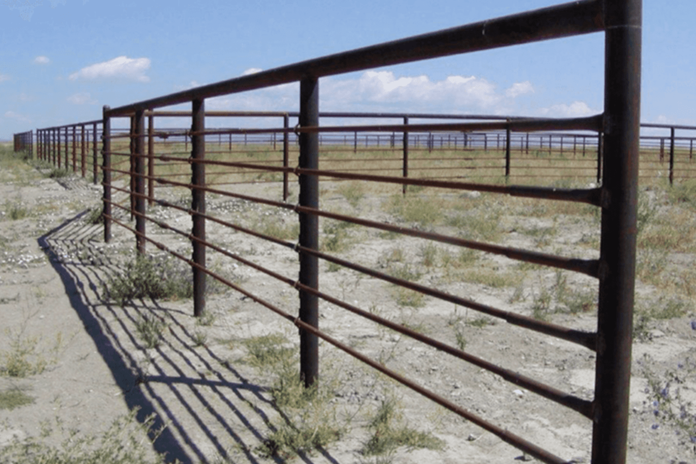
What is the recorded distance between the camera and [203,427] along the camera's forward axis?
3191 mm

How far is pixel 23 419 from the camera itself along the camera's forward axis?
330 centimetres

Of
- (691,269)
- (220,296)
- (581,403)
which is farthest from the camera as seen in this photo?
(691,269)

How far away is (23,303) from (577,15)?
4.85m

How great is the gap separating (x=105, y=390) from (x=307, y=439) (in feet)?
4.11

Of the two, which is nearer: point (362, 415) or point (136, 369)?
point (362, 415)

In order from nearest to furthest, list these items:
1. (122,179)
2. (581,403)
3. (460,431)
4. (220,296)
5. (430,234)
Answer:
(581,403)
(430,234)
(460,431)
(220,296)
(122,179)

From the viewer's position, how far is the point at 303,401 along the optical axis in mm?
3387

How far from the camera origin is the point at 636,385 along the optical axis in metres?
3.77

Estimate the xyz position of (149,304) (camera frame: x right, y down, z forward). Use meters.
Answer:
(-1.42, 0.52, 5.48)

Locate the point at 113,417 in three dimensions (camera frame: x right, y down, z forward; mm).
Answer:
(-1016, 802, 3322)

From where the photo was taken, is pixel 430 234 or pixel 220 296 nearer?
pixel 430 234

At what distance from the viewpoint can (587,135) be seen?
15.3m

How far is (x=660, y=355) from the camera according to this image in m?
4.32

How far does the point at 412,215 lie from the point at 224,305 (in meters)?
4.59

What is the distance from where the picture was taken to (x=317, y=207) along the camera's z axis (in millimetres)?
3512

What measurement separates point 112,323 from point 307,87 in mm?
2363

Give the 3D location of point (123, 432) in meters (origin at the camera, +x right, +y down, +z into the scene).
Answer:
(-0.90, 0.81, 3.09)

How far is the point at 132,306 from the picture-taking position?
5.40 metres

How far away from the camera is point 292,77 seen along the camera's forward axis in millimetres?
3539

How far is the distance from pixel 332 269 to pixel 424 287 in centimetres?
417

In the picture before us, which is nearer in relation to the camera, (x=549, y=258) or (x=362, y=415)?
(x=549, y=258)

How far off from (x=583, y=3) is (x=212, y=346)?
3170 millimetres
